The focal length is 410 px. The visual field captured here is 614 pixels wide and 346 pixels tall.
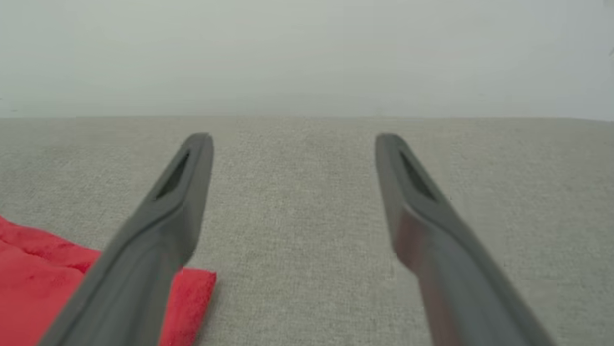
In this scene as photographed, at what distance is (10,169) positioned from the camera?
445 mm

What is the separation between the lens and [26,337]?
24.2cm

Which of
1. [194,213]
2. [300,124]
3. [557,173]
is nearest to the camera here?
[194,213]

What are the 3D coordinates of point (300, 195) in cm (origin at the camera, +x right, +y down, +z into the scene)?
(-0.7, 2.0, 37.6)

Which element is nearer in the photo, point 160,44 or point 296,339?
point 296,339

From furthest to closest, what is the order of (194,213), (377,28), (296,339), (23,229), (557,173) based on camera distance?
(377,28), (557,173), (23,229), (296,339), (194,213)

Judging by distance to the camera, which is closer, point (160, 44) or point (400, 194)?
point (400, 194)

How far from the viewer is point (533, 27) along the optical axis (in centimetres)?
58.4

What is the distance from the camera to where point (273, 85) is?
0.698 m

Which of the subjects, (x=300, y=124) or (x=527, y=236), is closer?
(x=527, y=236)

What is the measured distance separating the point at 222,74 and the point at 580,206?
1.800 ft

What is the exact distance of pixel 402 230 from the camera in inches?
3.49

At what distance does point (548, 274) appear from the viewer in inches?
11.92

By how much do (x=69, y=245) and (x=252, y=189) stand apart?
16.0 cm

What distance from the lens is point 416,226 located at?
0.084 metres

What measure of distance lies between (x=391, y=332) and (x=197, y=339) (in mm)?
124

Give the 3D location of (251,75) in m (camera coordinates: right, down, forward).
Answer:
(-0.096, -0.170, 0.692)

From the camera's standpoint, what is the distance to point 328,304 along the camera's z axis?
288mm

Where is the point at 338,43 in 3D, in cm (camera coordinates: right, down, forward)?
(5.1, -20.7, 63.7)

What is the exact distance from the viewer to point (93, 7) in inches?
25.71

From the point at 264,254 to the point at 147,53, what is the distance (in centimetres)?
52.5

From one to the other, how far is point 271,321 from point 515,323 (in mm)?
233

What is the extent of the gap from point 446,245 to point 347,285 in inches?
9.06
